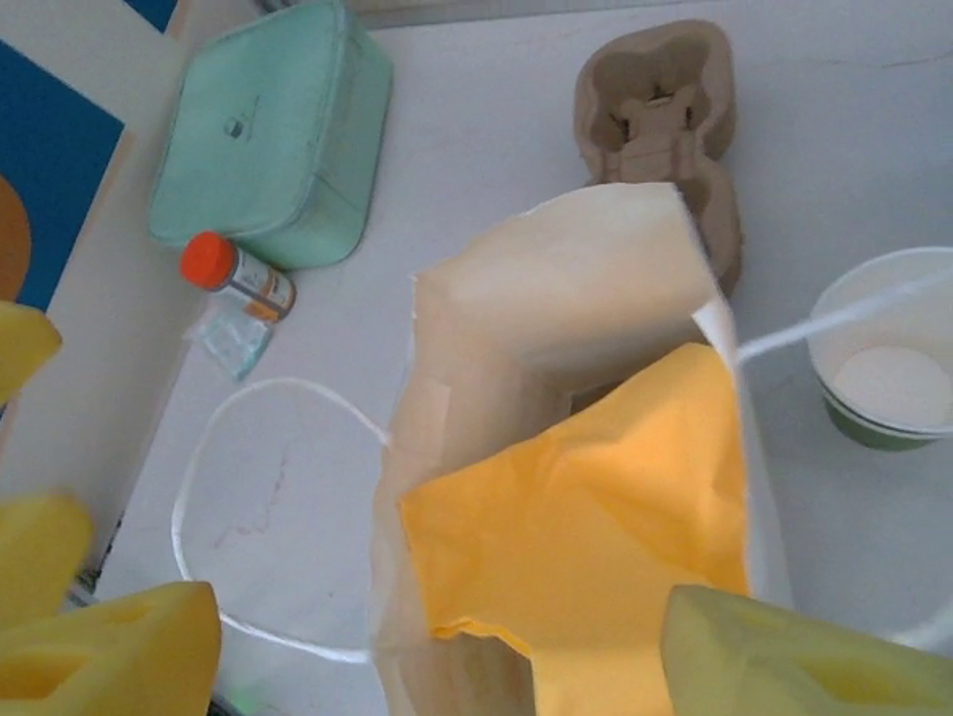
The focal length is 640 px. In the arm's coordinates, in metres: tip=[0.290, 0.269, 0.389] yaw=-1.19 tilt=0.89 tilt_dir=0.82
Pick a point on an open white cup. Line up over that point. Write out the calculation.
Open white cup: at (889, 372)
Where the gripper would land: (641, 605)
Gap right in the image ≈ 0.120 m
Gap up in the image ≈ 0.131 m
Image right, in the arm's axes = (cos(yaw), sin(yaw)) = (cos(-1.19), sin(-1.19)) = (0.372, -0.928)
Image up, in the arm's axes = (-sin(yaw), cos(yaw)) = (0.928, 0.372)
Move = gap right × image right + gap up × image up = 0.120 × (0.372, -0.928) + 0.131 × (0.928, 0.372) = (0.166, -0.063) m
New position = tip + move = (0.290, 0.269) + (0.166, -0.063) = (0.456, 0.206) m
Distance to move = √(0.166² + (-0.063)²) = 0.178 m
Lined up before the move (within 0.02 m)? 0.178 ≥ 0.02, so no
